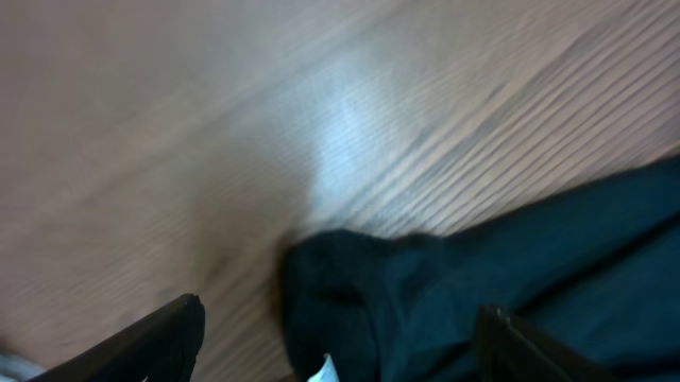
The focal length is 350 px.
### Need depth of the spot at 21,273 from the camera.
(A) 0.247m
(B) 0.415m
A

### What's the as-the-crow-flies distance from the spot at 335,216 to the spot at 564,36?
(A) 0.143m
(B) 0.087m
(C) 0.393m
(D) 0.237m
D

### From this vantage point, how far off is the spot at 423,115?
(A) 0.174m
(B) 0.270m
B

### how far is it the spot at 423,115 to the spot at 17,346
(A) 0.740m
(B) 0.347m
B

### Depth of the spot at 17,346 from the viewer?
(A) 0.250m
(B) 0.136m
A

